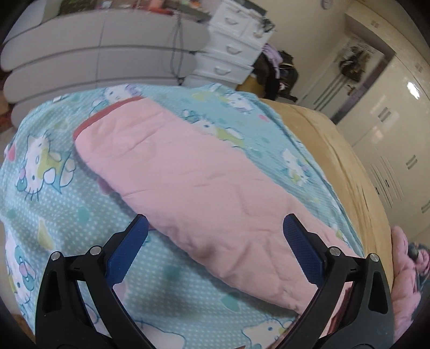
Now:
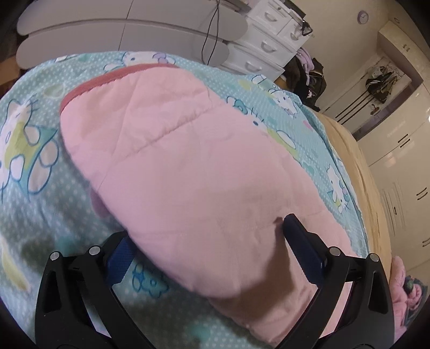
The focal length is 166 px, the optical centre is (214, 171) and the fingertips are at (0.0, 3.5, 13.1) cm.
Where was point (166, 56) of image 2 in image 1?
[135, 86]
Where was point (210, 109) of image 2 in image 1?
[165, 124]
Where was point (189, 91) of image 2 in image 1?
[150, 115]
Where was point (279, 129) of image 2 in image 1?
[228, 127]
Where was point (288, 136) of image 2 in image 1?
[237, 130]
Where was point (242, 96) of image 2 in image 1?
[195, 107]
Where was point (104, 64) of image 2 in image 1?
[91, 100]
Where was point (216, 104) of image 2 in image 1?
[169, 120]
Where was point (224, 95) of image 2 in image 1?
[179, 109]
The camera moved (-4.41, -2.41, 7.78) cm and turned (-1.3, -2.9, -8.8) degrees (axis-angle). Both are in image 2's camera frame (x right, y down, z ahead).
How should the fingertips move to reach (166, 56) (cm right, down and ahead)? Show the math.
In image 1: (135, 86)
Lens distortion: large, but it has little effect on this depth
Corrected for the turn = (135, 86) rotated by (1.3, 2.9, 8.8) degrees = (158, 73)
Disparity in y = 73 - 56 = 17 px
Pixels from centre = 73 - 171 = -98 px
Depth = (focal length * move down - pixels from centre * move ahead) / disparity = (166 * (-2.41) - (-98) * 7.78) / 17 = (-400.06 - (-762.44)) / 17 = 362.38 / 17 = 21.3 cm
Right of the camera: about -7.8 cm
Down from the camera: about -18.5 cm
From the fingertips = (right, down, depth) - fingertips = (-7.8, -18.5, 21.3) - (0.0, 3.5, 13.1) = (-7.8, -22.0, 8.2) cm
Is that point where the fingertips would close? no
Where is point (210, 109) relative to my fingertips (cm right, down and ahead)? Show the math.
In image 1: (165, 124)
Lens distortion: too large to triangulate
Estimated depth: about 13.6 cm
Right of the camera: about -0.3 cm
Down from the camera: about -5.3 cm
From the fingertips = (right, down, depth) - fingertips = (-0.3, -5.3, 13.6) - (0.0, 3.5, 13.1) = (-0.3, -8.8, 0.5) cm
Is that point where the fingertips would close? no
